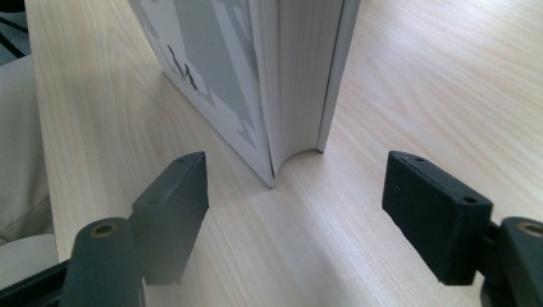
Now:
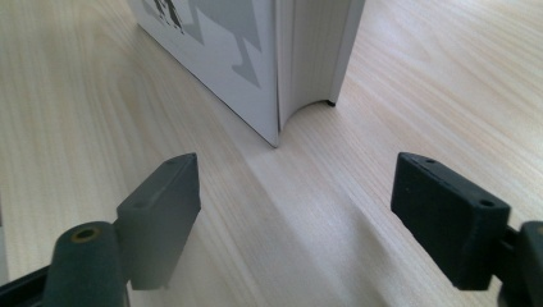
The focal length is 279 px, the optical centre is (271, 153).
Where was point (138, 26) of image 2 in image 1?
[163, 73]
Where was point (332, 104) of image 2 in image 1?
[320, 151]
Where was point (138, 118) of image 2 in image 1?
[162, 156]
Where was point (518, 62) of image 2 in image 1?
[480, 118]
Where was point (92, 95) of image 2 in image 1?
[125, 134]
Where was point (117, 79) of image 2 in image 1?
[145, 121]
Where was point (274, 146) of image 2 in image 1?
[271, 186]
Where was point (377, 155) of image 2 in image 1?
[354, 197]
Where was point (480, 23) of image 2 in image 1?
[453, 81]
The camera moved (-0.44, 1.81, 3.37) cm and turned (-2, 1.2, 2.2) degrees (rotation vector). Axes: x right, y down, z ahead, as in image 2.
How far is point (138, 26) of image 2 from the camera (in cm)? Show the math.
Same point in image 1: (163, 73)
Lens distortion: small
Corrected for the turn = (163, 73) rotated by (2, -1.2, -2.2) degrees = (152, 66)
Parallax in y = 66 − 26 = 40 px
Pixels from centre = 66 − 153 = -87 px
Depth = (focal length × move down − pixels from centre × move ahead) ÷ parallax = (279 × 1.81 − (-87) × 3.37) ÷ 40 = (504.99 − (-293.19)) ÷ 40 = 798.18 ÷ 40 = 20.0 cm
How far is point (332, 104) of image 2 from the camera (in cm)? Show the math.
Same point in image 1: (320, 151)
Lens distortion: small
Corrected for the turn = (320, 151) rotated by (2, -1.2, -2.2) degrees = (314, 140)
Parallax in y = 140 − 104 = 36 px
Pixels from centre = 140 − 153 = -13 px
Depth = (focal length × move down − pixels from centre × move ahead) ÷ parallax = (279 × 1.81 − (-13) × 3.37) ÷ 36 = (504.99 − (-43.81)) ÷ 36 = 548.8 ÷ 36 = 15.2 cm
